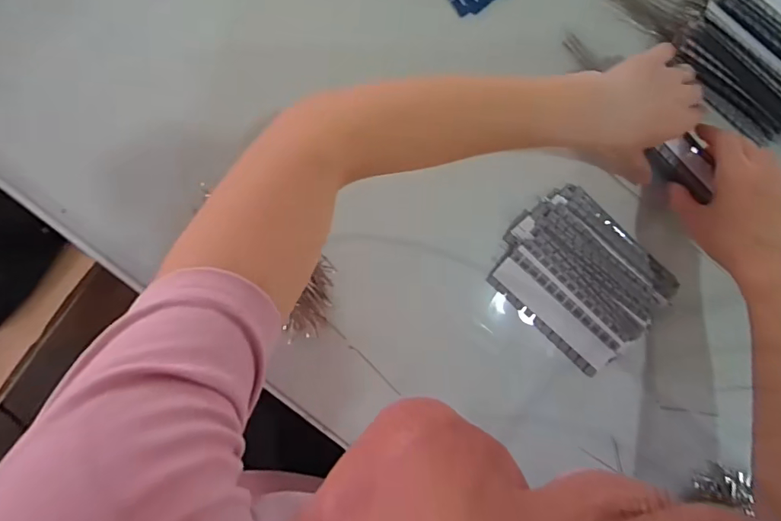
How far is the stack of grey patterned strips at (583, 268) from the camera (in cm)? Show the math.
Edge pixels: (517, 216), (641, 336)
Real size ≈ 15.6 cm
Size in the image = √((641 − 517)² + (336 − 216)²) = 173 px
Focal length ≈ 480 px
Depth = focal length × real size / size in the image = 480 × 15.6 / 173 = 43.3 cm
